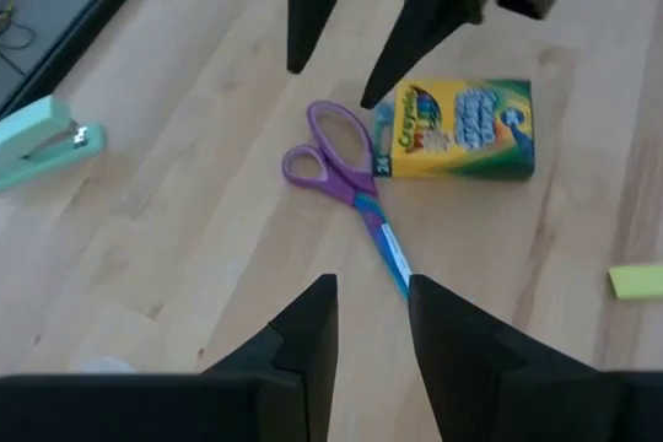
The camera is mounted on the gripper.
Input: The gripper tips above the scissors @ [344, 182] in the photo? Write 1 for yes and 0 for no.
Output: 0.
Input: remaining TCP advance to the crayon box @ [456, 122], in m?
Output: Around 0.198 m forward.
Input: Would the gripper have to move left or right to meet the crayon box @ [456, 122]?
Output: Should be right.
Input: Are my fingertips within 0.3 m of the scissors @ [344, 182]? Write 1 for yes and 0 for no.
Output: 1
